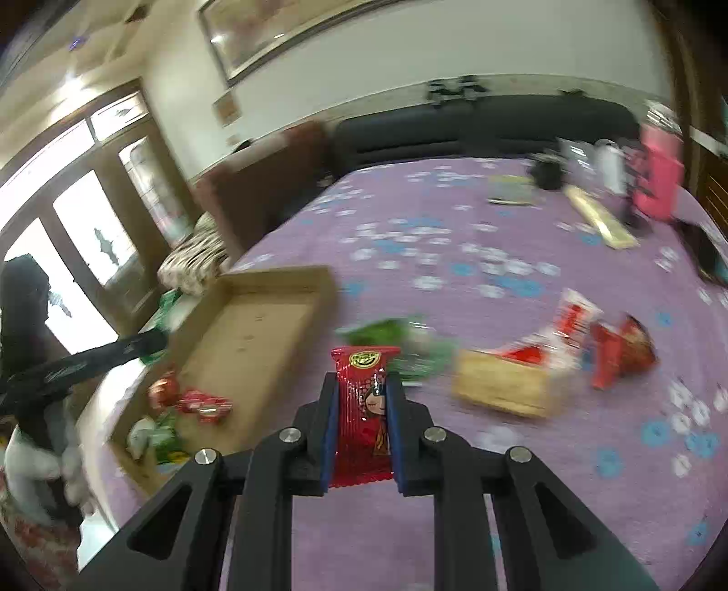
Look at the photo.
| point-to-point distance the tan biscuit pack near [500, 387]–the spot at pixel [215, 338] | 33.2 cm |
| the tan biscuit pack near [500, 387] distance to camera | 17.0 cm |
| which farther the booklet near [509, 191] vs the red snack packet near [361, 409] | the booklet |
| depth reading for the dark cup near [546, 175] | 35.3 cm |
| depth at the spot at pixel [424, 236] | 36.0 cm |
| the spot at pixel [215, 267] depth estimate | 159.3 cm |
